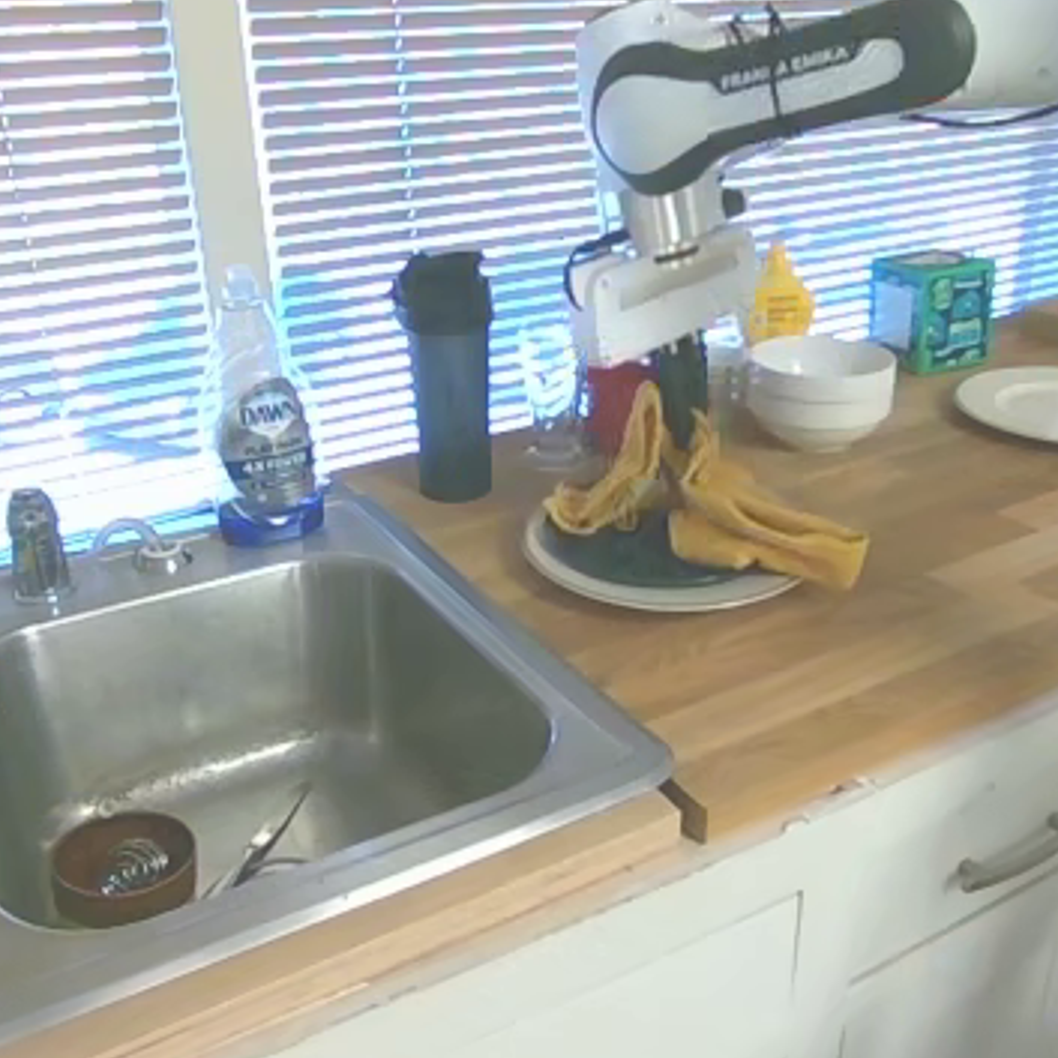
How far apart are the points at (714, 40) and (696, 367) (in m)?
0.27
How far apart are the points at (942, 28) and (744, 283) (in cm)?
35.1
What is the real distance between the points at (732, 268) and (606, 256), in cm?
13.2
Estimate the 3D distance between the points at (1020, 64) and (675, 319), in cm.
34.0
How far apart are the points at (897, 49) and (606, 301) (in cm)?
29.2
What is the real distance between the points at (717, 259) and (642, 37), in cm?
19.4
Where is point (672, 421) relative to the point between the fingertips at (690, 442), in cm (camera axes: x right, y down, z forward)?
-1.7, -1.7, -1.0
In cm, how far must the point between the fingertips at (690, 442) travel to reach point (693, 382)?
5.5
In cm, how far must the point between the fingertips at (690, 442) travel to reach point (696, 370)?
6.4
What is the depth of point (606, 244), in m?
0.92
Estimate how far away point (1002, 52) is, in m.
0.67
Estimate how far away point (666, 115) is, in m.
0.76
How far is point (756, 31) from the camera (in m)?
0.84
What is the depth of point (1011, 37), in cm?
66.5
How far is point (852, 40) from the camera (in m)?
0.69
